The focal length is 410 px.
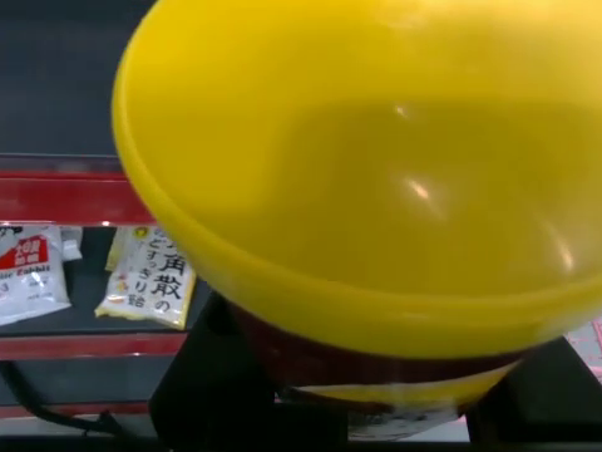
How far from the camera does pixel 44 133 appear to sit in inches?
10.85

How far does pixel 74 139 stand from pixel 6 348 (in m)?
0.52

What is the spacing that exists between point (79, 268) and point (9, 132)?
0.45 meters

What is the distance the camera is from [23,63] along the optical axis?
0.31 meters

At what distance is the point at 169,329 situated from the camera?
2.079ft

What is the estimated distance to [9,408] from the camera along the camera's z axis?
3.071ft

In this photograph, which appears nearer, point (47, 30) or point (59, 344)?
point (47, 30)

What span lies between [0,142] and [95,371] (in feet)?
2.81

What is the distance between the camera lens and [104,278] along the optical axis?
2.185ft

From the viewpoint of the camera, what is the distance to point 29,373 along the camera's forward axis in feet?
3.19

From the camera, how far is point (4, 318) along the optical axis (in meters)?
0.62

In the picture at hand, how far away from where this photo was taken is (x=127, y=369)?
98.5cm

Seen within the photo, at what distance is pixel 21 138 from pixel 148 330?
1.377 feet

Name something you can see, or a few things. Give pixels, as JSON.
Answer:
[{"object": "yellow-lidded can", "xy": [414, 163]}]

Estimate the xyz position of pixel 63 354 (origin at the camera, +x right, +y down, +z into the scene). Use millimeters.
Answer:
(-361, 197, 653)

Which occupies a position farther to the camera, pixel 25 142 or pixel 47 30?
pixel 47 30

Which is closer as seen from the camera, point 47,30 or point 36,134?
point 36,134

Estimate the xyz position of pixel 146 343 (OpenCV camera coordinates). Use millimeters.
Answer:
(-234, 179, 643)
